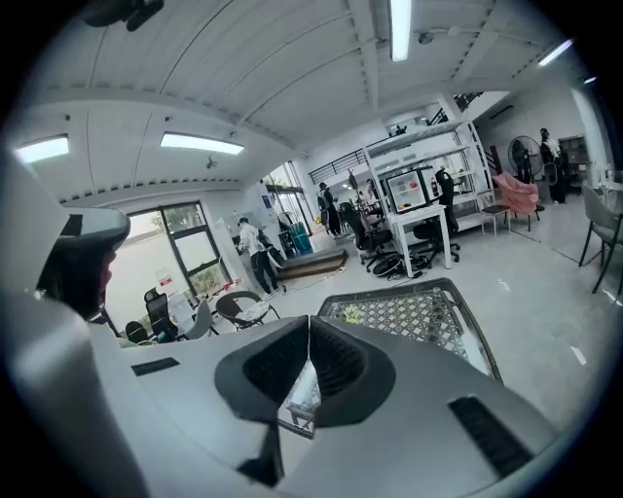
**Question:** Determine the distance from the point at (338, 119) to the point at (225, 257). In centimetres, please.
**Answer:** Approximately 385.0 centimetres.

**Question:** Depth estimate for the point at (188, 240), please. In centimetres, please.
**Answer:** Approximately 258.9 centimetres.

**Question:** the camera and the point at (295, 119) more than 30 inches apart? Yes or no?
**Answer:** Yes.

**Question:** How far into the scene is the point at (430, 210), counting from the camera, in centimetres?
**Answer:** Approximately 134.8 centimetres.

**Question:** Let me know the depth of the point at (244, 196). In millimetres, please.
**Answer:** Approximately 3876 millimetres.

